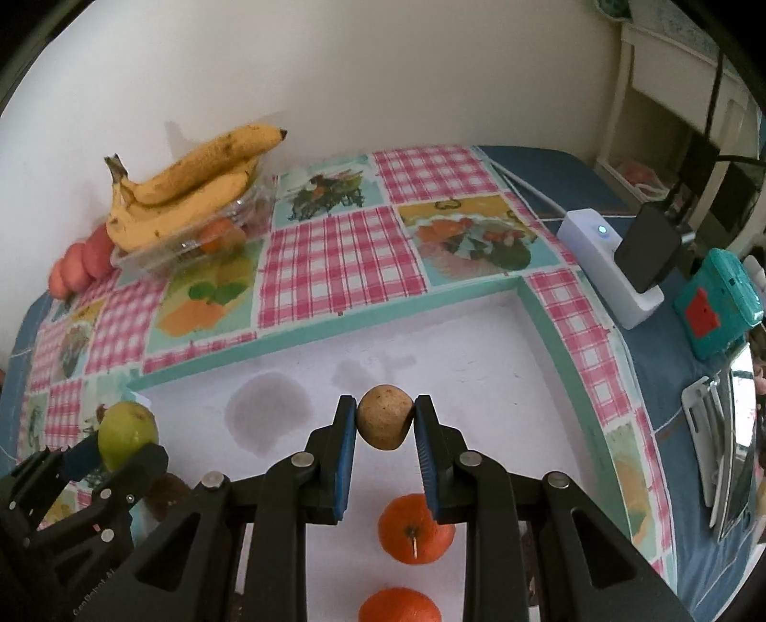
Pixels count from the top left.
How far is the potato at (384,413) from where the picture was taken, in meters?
0.103 meters
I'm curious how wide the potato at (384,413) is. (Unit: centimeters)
2.0 centimeters
